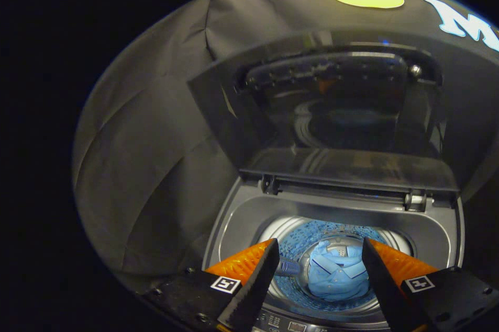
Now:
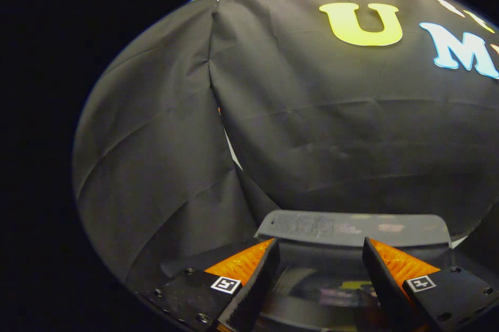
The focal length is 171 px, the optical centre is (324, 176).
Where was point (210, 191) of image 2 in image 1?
[206, 145]
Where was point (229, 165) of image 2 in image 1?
[225, 118]
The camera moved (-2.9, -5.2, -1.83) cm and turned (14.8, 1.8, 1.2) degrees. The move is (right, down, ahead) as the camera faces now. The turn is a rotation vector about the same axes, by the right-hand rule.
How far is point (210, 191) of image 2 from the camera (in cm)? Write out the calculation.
Same point in image 1: (206, 145)
Lens distortion: too large to triangulate
Depth ≈ 53.9 cm
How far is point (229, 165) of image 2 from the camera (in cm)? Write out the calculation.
Same point in image 1: (225, 118)
Lens distortion: too large to triangulate
Depth ≈ 59.9 cm
